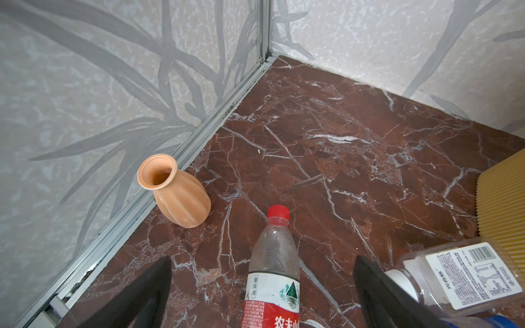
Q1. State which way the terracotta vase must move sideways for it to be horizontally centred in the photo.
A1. right

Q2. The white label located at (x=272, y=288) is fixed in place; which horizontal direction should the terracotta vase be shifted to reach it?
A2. right

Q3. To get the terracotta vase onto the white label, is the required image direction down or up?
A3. down

